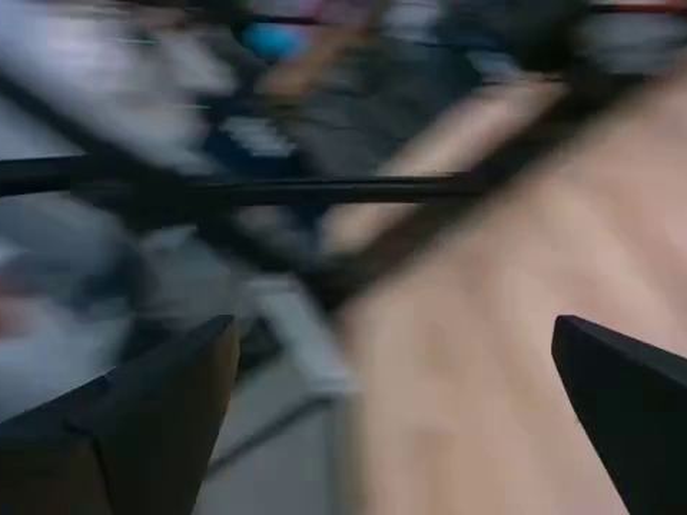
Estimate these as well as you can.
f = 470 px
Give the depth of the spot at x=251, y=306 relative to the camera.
about 21.4 in

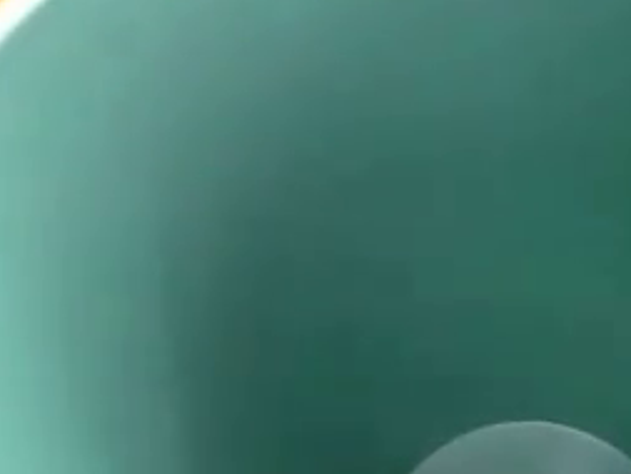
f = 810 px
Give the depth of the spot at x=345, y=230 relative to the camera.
about 4.0 in

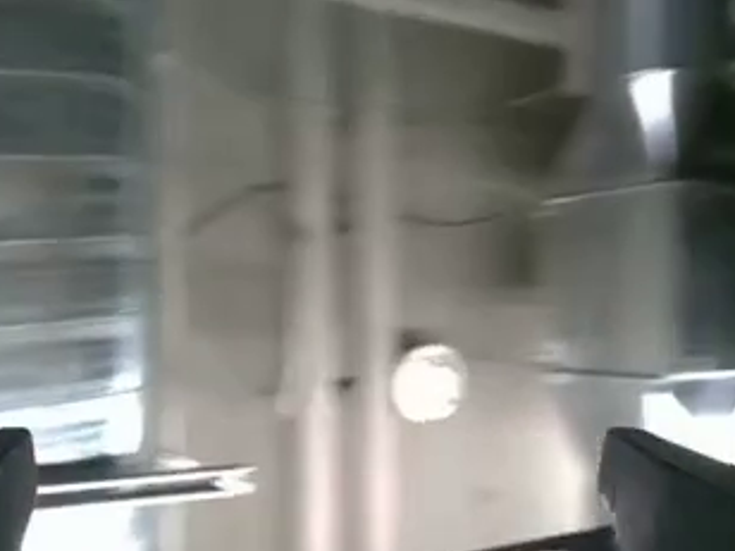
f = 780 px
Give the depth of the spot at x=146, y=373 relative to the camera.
about 53.6 in

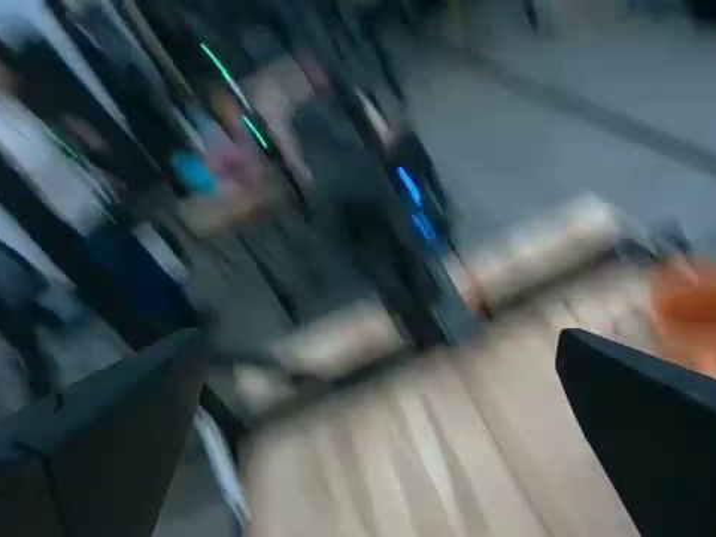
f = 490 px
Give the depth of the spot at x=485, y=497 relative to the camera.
about 23.5 in

